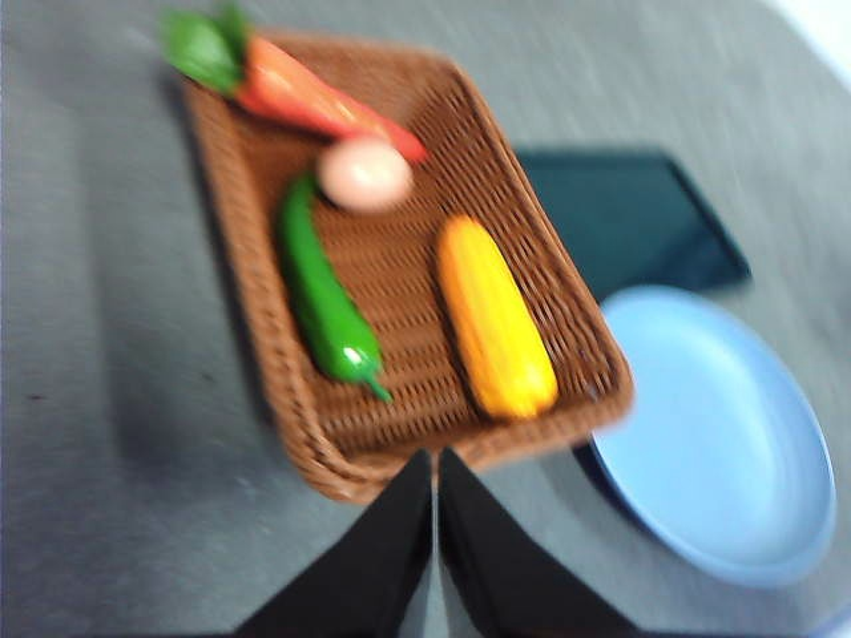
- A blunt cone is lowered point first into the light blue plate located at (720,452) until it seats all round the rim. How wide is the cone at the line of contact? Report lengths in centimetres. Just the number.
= 19
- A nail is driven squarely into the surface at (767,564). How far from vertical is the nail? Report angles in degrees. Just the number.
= 41
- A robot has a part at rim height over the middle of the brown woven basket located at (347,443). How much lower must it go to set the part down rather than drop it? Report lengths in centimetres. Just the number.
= 6
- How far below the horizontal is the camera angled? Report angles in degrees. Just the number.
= 52
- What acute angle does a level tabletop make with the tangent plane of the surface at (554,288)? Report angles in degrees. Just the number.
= 57
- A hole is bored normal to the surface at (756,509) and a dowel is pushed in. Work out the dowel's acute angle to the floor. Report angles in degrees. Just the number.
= 87
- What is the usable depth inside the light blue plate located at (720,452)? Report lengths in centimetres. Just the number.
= 2
